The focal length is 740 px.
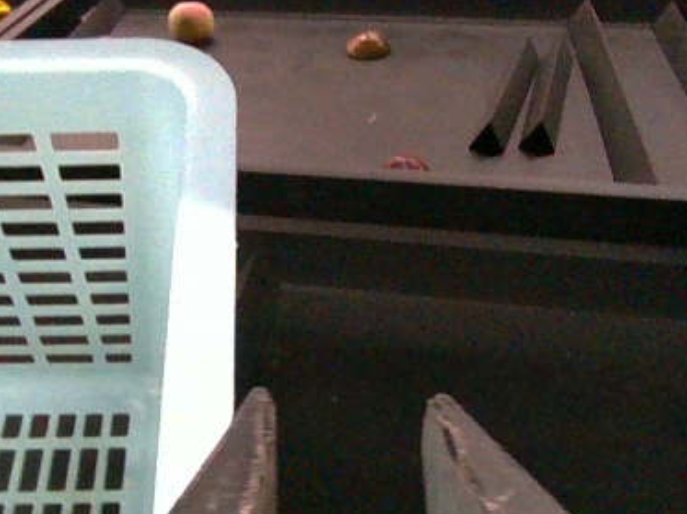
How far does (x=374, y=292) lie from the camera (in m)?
0.775

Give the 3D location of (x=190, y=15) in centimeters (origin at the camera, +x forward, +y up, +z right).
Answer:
(130.3, 43.6, -27.6)

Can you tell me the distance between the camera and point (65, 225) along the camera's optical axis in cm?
29.6

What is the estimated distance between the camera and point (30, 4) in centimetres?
131.4

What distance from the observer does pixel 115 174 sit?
286mm

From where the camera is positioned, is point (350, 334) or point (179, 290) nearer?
point (179, 290)

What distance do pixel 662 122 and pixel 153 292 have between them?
94.9 centimetres

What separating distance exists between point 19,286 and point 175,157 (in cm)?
11.0

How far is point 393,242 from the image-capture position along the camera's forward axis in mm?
741

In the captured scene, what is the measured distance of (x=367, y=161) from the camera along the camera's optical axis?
38.87 inches

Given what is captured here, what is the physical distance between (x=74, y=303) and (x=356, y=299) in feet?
1.502

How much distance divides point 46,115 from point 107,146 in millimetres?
26

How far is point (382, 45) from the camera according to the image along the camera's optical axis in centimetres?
126.2

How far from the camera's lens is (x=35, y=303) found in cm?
33.1

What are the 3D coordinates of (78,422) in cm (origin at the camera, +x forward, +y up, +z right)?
(36.4, -8.4, -13.5)

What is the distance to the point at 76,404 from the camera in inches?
14.54

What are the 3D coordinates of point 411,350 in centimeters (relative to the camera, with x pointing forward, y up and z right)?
(71.1, -9.0, 6.4)

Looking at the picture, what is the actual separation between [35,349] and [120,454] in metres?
0.067

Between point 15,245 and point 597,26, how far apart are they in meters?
1.186

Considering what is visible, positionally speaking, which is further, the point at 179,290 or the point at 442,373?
the point at 442,373
